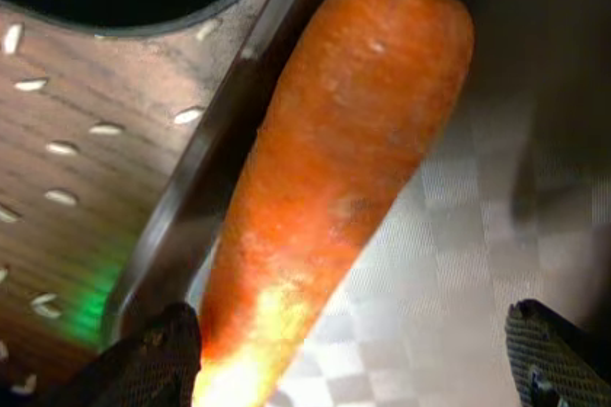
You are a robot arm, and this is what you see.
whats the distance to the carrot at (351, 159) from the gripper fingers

Roughly 0.039 meters.

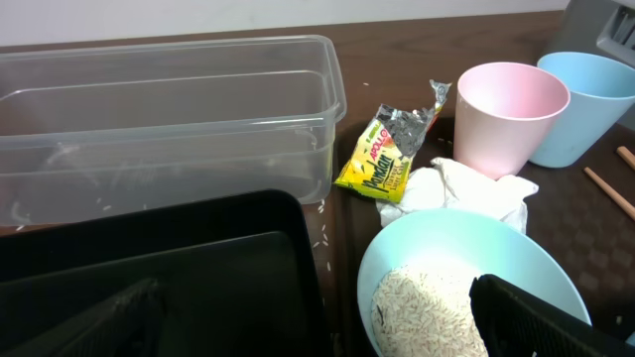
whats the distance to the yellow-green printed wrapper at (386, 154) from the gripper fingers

Roughly 0.217 meters.

